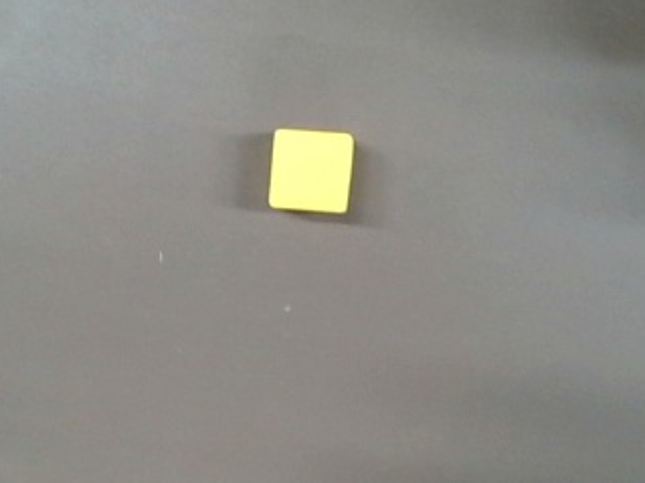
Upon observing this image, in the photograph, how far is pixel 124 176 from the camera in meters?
0.549

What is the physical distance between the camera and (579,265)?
1.863 ft

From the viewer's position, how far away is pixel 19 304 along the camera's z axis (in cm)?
55.4

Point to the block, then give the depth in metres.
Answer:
[312, 170], 0.501 metres

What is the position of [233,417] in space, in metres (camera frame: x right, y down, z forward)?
(-0.066, 0.130, 0.568)

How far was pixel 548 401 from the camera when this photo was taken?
57.6 cm

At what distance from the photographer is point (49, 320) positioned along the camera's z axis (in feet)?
1.823

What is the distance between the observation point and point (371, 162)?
1.822ft

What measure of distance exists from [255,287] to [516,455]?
0.225m

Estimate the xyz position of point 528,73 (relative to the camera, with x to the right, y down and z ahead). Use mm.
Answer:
(135, -111, 554)

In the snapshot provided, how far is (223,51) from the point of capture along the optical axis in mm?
544

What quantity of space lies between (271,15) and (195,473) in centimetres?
33.4

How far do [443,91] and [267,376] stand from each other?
0.233 meters

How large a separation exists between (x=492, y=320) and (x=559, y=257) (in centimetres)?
6.2

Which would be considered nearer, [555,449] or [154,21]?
[154,21]

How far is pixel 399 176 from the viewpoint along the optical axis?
55.7 centimetres
